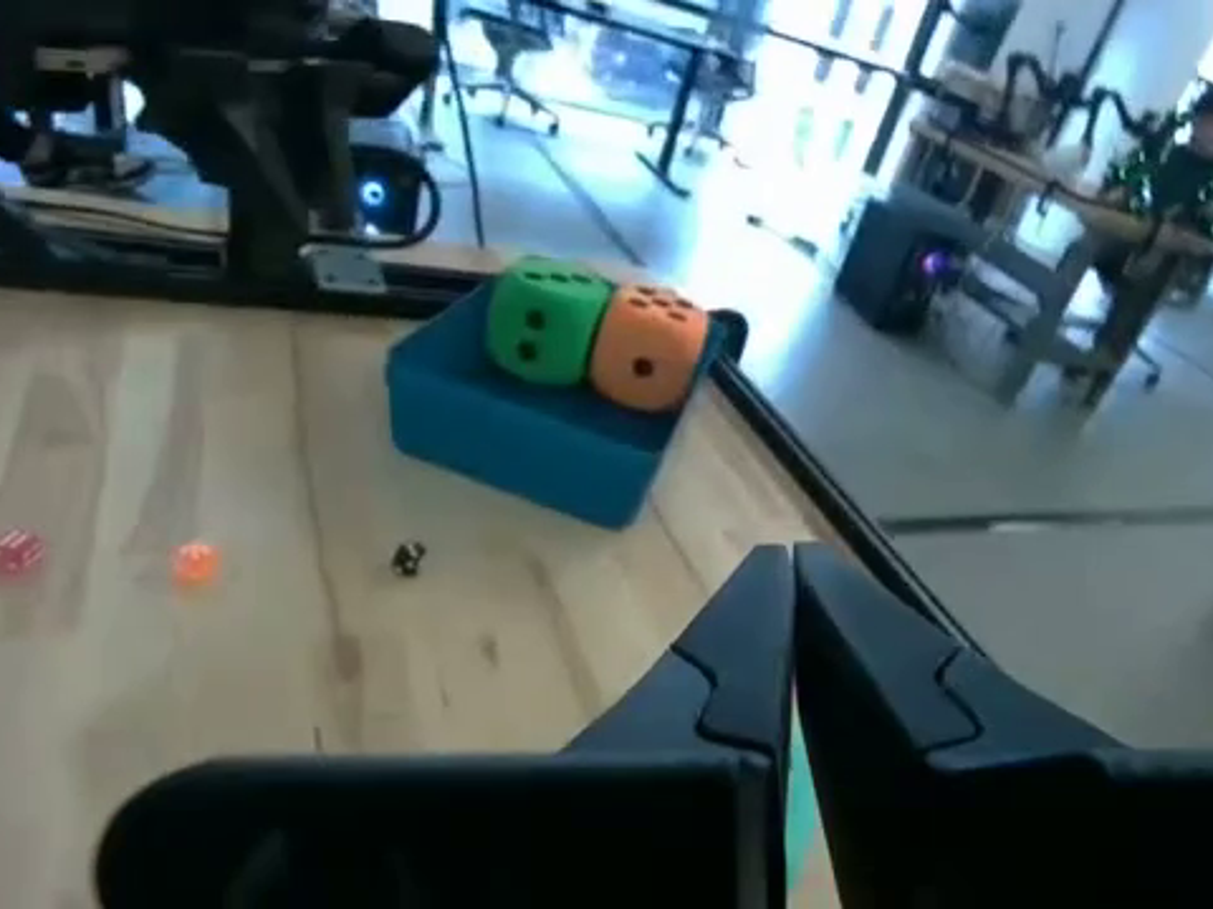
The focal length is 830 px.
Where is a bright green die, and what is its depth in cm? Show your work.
Location: (549, 294)
Opposite edges: (523, 379), (561, 264)
Size in pixels = √((561 − 523)² + (379 − 264)²) = 121 px
Physical size ≈ 9.6 cm
Distance from the camera = focal length × physical size ÷ size in pixels = 830 × 9.6 ÷ 121 = 65.9 cm
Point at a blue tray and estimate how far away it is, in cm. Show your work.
Location: (557, 445)
Opposite edges: (395, 346), (660, 460)
Size in pixels = √((660 − 395)² + (460 − 346)²) = 288 px
Physical size ≈ 18.8 cm
Distance from the camera = focal length × physical size ÷ size in pixels = 830 × 18.8 ÷ 288 = 54.2 cm
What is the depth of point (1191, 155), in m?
3.460
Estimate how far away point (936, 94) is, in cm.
399.6
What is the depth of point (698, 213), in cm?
443.0
